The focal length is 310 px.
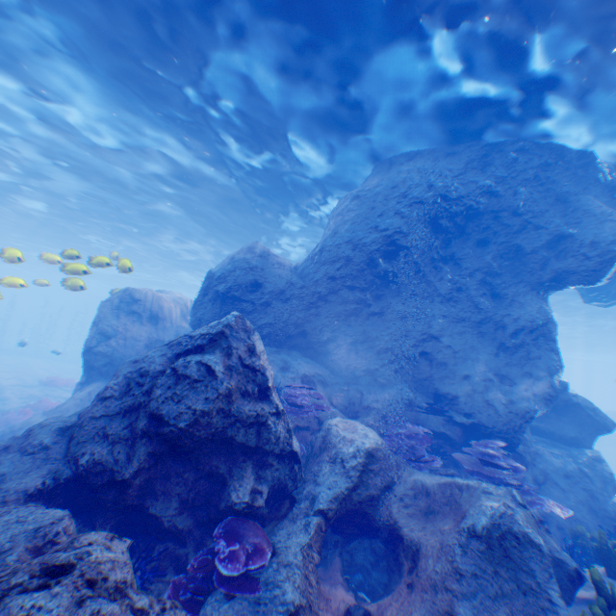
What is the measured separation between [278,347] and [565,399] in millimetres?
9931

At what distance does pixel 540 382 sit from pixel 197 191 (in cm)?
1735

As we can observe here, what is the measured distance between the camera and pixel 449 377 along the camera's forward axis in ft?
31.6

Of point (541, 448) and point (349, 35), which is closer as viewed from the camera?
point (349, 35)

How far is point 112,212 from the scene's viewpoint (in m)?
21.7

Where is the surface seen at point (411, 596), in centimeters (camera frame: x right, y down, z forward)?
(149, 415, 443)

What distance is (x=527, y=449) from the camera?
9.38 metres

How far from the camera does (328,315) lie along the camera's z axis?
10359 mm

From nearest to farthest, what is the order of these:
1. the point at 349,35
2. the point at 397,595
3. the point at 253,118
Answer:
the point at 397,595 < the point at 349,35 < the point at 253,118

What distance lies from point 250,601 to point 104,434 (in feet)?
9.59

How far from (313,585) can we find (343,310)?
7.30 metres

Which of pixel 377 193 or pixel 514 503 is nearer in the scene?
pixel 514 503

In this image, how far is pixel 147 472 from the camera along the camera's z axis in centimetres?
442

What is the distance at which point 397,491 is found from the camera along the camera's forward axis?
6.07 meters

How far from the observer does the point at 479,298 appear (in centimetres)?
1045

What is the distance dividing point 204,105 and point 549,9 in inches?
387

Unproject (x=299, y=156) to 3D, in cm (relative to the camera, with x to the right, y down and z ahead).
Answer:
(-34, -627, 1274)

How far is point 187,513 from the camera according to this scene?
15.5 ft

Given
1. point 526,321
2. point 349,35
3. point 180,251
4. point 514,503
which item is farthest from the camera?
point 180,251

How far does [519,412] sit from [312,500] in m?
6.59

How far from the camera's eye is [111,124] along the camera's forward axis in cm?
1261

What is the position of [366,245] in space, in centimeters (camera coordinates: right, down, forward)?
(191, -204, 1012)

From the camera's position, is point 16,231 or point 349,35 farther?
point 16,231
